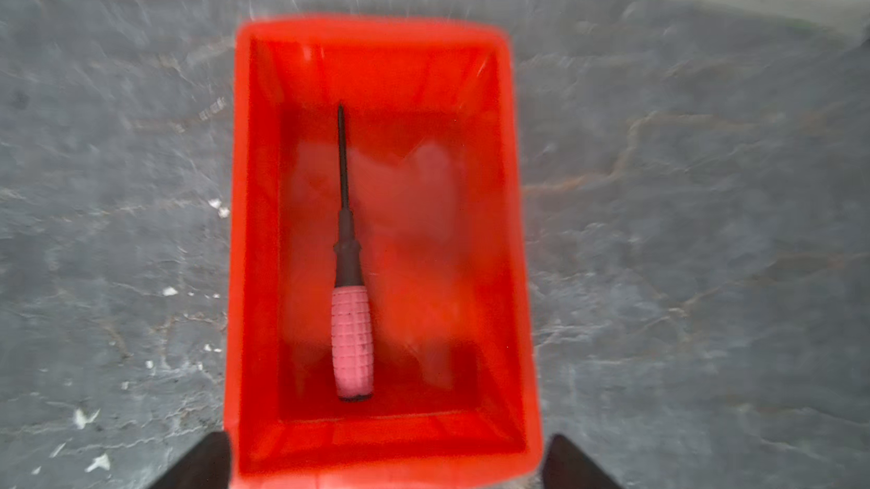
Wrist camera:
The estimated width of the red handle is 2.1 cm.
